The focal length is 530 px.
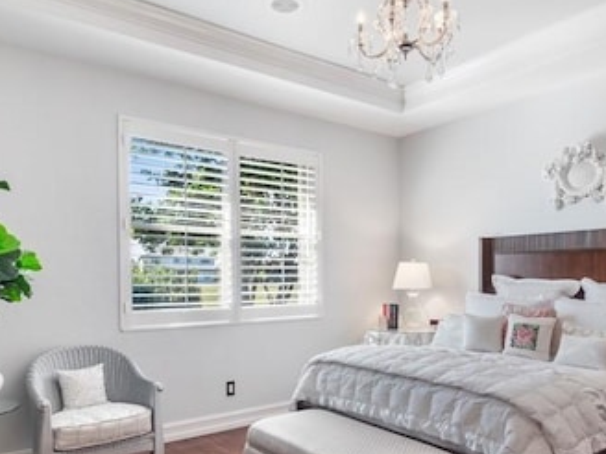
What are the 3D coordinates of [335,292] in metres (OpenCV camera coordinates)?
(0.32, 0.66, 5.06)

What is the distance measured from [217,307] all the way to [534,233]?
2.69 m

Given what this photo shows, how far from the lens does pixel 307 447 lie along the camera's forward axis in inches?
92.7

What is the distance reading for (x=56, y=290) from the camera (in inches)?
142

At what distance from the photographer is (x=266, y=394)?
4.49 metres

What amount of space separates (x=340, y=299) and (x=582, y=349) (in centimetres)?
244

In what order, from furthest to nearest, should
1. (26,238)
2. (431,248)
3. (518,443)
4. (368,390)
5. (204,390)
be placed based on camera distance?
(431,248) > (204,390) > (26,238) > (368,390) > (518,443)

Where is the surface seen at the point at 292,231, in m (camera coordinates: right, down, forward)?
(-0.09, 0.07, 4.84)

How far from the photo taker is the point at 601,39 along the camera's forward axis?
3675 millimetres

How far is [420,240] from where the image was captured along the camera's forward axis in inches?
212

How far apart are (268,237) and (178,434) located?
1.80m

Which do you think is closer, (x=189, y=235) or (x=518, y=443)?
(x=518, y=443)

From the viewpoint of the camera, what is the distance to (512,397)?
85.3 inches

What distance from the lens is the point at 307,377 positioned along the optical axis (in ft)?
10.4

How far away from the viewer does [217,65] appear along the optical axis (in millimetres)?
3913

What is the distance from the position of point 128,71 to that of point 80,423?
250cm

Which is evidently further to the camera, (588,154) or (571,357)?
(588,154)

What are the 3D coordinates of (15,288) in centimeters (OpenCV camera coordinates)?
(-155, 35, 288)

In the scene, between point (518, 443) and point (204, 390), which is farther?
point (204, 390)

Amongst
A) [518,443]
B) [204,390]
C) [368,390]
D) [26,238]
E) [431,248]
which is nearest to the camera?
[518,443]

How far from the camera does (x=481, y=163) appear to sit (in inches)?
191

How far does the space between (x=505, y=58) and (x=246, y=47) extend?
1976 mm

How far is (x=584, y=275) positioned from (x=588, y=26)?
1.74m
